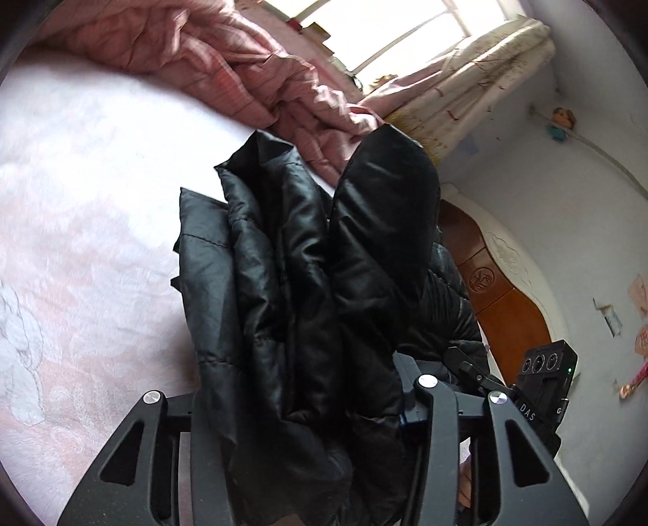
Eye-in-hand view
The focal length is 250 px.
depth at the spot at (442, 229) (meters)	1.422
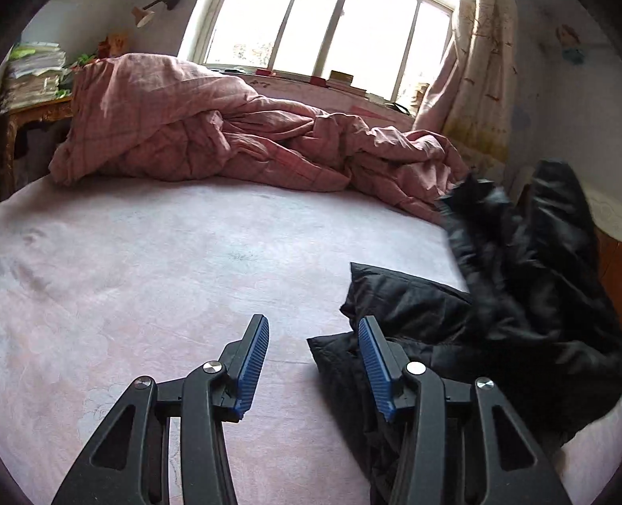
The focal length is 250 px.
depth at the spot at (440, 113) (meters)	0.913
